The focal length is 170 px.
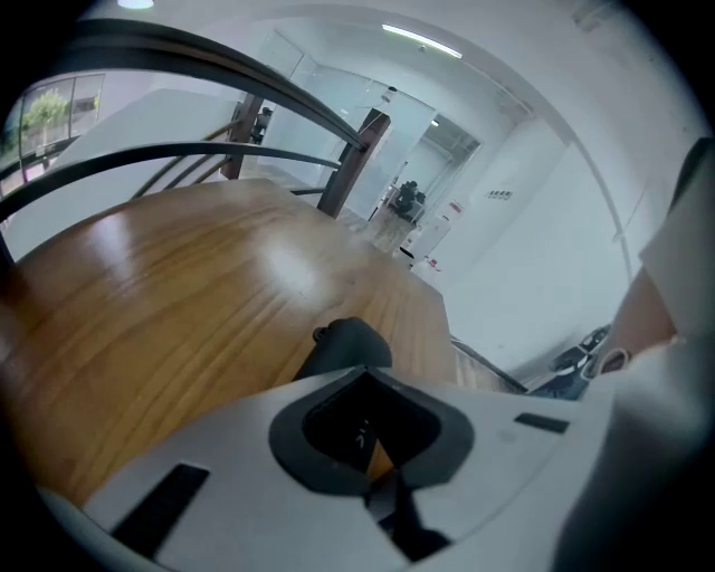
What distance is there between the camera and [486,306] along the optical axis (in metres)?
1.400

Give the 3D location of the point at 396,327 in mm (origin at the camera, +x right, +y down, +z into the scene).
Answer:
(52, 63, 240)

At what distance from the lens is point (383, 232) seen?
329.6 centimetres

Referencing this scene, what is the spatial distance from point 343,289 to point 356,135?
3.607ft

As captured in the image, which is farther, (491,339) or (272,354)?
(491,339)

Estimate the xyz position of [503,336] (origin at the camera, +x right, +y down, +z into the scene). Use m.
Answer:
(1.439, 0.522, 1.368)

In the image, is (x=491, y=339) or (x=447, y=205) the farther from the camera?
(x=447, y=205)

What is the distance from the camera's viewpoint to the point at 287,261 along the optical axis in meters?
0.220

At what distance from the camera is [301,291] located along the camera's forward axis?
198mm

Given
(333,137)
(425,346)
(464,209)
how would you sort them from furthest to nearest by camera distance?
(333,137), (464,209), (425,346)

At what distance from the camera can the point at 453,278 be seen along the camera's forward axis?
1.517 m

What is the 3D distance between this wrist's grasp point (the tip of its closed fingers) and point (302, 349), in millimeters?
75

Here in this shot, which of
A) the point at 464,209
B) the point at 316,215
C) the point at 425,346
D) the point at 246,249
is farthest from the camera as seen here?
the point at 464,209

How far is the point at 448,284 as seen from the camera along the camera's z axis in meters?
1.530

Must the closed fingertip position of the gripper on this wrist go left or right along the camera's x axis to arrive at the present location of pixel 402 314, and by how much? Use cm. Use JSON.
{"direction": "right", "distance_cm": 6.2}

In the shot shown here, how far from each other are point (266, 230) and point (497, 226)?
1.925 metres

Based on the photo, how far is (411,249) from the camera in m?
2.483

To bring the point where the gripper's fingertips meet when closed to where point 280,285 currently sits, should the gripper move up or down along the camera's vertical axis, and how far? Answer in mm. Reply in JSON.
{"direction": "up", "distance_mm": 53}

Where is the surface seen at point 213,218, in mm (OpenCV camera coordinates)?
(-219, -100, 196)

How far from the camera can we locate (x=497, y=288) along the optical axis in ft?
4.334

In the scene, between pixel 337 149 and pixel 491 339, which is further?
pixel 337 149

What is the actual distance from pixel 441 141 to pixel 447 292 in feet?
17.174

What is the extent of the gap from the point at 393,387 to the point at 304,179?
3914mm

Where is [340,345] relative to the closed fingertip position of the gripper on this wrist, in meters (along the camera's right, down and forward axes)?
(-0.024, -0.005, 0.021)

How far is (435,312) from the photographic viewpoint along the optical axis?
0.339 metres

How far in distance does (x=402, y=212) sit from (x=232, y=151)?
17.820 ft

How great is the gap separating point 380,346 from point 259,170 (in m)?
3.793
